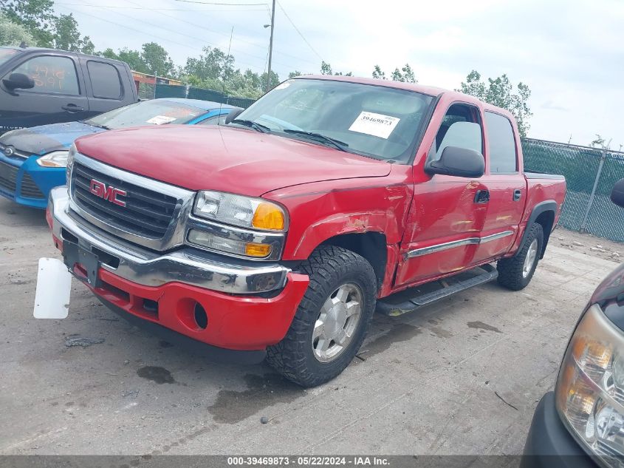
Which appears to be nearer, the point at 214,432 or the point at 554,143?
the point at 214,432

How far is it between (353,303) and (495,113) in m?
2.71

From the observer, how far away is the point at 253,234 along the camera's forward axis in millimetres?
2645

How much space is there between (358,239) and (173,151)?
4.14 feet

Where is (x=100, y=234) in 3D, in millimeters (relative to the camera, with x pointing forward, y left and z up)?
(3059, 1167, -4)

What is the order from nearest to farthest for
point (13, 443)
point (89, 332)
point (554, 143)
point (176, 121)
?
point (13, 443)
point (89, 332)
point (176, 121)
point (554, 143)

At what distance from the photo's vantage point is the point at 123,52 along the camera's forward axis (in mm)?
77875

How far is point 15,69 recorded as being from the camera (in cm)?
724

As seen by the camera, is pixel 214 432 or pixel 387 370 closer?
pixel 214 432

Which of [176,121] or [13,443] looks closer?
[13,443]

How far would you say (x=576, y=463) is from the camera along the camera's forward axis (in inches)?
65.6

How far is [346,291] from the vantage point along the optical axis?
3271mm

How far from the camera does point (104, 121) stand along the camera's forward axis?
22.2ft

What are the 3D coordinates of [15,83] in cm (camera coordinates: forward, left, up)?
(697, 374, 190)

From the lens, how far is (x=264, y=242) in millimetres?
2670

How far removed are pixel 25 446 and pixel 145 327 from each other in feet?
2.51

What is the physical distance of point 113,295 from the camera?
300 cm

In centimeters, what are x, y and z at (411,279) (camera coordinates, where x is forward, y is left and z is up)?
(396, -71, -33)

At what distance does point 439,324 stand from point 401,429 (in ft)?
6.16

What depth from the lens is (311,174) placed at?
2953 mm

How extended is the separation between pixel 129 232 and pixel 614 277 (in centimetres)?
223

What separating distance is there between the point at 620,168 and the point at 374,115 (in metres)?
9.84

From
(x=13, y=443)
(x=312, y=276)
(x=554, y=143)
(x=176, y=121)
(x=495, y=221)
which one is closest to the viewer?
(x=13, y=443)
